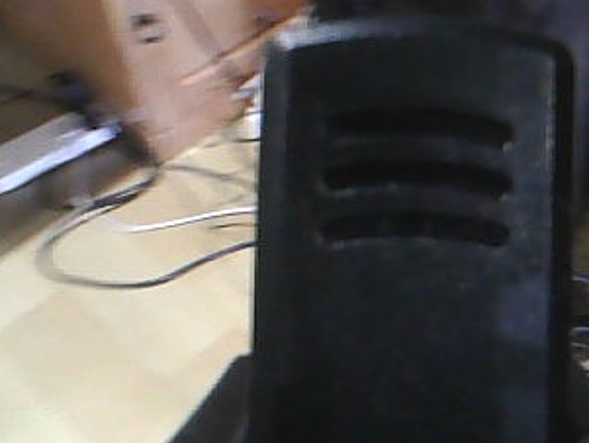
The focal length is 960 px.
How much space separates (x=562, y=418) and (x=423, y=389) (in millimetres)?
17

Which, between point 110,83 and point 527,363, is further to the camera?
point 110,83

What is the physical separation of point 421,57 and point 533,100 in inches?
0.55

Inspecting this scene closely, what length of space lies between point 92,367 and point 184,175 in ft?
1.14

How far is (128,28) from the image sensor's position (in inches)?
52.87

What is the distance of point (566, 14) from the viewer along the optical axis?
37.61 inches

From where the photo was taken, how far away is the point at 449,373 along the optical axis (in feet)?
0.28

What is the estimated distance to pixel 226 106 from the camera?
154.1 cm

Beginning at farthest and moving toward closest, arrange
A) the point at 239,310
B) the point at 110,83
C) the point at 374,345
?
the point at 110,83 → the point at 239,310 → the point at 374,345

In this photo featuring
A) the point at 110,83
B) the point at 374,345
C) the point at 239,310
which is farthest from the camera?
the point at 110,83

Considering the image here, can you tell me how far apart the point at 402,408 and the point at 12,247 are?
4.626 feet

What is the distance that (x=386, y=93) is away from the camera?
0.309 feet

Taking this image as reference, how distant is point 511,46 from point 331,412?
4.0 centimetres

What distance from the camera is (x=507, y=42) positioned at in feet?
0.31

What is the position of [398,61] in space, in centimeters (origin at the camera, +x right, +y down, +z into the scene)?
(1.0, -1.6, 9.3)

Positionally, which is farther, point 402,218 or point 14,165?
point 14,165

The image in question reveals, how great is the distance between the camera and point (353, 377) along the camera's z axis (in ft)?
0.28

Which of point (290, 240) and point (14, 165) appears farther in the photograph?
point (14, 165)

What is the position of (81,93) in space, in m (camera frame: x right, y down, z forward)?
(-0.341, -0.207, 1.588)

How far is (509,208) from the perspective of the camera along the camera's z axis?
0.321 ft

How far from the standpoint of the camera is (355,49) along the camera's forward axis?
95 mm

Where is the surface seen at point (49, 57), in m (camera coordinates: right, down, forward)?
(-0.407, -0.275, 1.659)
